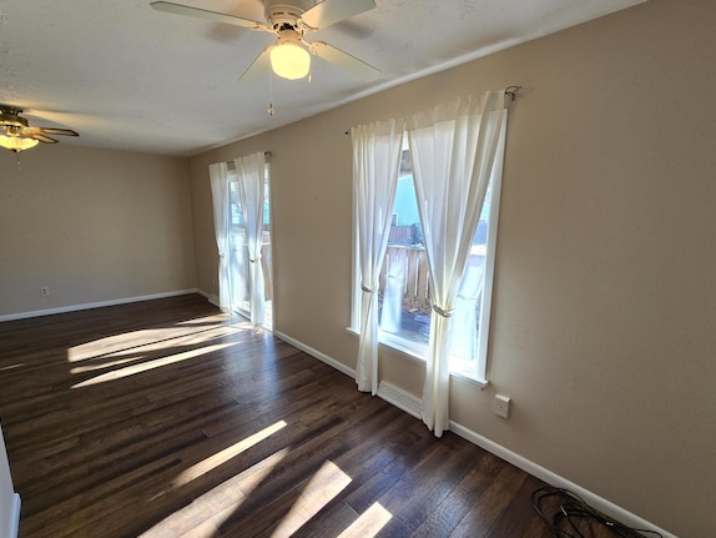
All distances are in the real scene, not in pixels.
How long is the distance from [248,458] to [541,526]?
5.54ft

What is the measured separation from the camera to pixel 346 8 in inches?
45.4

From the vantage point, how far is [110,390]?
2819mm

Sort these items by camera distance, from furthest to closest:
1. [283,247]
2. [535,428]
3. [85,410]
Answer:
[283,247] → [85,410] → [535,428]

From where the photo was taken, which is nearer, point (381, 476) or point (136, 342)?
point (381, 476)

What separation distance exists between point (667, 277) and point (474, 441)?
4.87 ft

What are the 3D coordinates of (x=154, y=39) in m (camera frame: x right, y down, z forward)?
(-1.09, -1.23, 1.74)

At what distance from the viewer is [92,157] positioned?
4.86m

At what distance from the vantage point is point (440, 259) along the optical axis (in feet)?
7.12

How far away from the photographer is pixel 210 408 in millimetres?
2571

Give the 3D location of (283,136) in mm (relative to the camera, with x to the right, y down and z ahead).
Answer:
(-804, -1438, 3511)

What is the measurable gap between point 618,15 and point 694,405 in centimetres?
179

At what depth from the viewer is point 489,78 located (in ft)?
6.24

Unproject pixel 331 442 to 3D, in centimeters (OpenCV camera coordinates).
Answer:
(-18, 119, 220)

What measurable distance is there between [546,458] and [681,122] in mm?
1816

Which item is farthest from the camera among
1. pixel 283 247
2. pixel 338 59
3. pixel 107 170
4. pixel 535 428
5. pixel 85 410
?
pixel 107 170

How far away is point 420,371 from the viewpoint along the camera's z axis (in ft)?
8.18

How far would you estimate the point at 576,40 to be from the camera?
5.22 ft

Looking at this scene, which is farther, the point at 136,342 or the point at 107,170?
the point at 107,170

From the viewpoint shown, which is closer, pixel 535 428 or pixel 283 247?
pixel 535 428

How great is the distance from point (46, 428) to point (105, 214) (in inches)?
149

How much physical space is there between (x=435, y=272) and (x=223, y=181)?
3684mm

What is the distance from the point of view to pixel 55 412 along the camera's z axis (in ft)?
8.23
